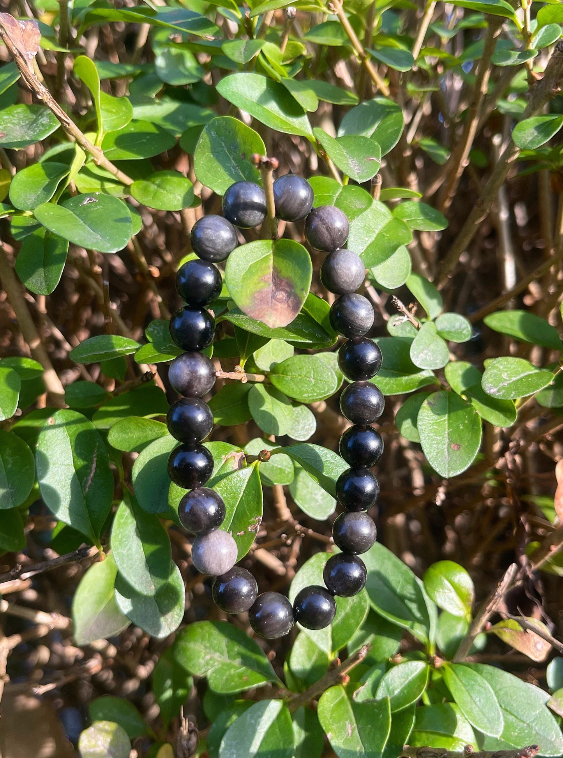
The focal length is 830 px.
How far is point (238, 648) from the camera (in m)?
0.19
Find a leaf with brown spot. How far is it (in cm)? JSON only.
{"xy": [270, 280], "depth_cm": 14.1}
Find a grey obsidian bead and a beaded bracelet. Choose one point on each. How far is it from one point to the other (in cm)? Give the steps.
Grey obsidian bead: at (271, 615), depth ≈ 16.0 cm
Beaded bracelet: at (201, 417), depth ≈ 15.4 cm
Difference across the image ≈ 4.1 cm
Depth difference = 16.0 - 15.4 = 0.6 cm
Distance = √(difference across the image² + depth difference²) = √(4.1² + 0.6²) = 4.1 cm
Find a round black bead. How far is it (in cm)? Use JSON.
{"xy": [202, 511], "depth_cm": 15.2}
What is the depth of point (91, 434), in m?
0.18
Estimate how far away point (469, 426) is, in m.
0.18
